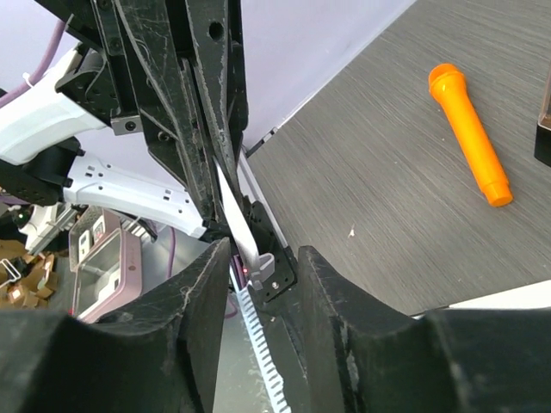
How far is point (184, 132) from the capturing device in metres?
0.16

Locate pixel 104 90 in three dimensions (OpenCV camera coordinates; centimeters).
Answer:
(-13.4, -9.0, 28.7)

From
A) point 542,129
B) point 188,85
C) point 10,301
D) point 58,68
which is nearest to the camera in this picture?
point 188,85

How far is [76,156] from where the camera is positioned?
48.4 centimetres

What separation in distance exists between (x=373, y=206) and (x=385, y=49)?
13.03 inches

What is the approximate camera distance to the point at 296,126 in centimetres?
75.9

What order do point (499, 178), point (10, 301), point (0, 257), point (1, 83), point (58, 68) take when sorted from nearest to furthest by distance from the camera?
point (58, 68), point (499, 178), point (1, 83), point (10, 301), point (0, 257)

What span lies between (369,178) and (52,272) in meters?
3.04

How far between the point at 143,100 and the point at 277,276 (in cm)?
46.1

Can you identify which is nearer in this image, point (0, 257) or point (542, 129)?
point (542, 129)

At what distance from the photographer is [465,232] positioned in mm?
466

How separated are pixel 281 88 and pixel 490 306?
59.3cm

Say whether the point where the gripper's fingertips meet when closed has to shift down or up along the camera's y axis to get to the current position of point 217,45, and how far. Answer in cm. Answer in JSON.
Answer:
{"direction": "up", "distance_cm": 9.1}

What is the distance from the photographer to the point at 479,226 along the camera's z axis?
1.506 feet

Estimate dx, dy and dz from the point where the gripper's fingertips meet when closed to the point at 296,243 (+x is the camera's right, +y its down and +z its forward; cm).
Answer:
(4.0, 4.4, 47.6)

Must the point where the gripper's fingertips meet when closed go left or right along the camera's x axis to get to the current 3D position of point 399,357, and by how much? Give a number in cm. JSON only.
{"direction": "right", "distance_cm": 1.8}

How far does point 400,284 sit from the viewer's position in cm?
48.7

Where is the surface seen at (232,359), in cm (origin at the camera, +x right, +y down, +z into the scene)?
(-6.9, 24.6, 59.6)

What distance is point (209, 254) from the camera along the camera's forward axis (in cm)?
12.4

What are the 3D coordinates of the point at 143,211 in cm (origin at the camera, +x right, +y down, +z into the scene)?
(-18.5, 0.7, 51.6)

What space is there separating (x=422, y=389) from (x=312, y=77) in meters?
0.84

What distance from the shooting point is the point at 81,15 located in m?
0.25

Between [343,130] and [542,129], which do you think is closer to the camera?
[542,129]

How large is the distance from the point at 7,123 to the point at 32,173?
0.08 meters

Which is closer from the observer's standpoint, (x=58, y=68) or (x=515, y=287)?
(x=58, y=68)

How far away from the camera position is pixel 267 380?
0.54 metres

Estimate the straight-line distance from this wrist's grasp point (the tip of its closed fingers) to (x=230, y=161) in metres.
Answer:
0.04
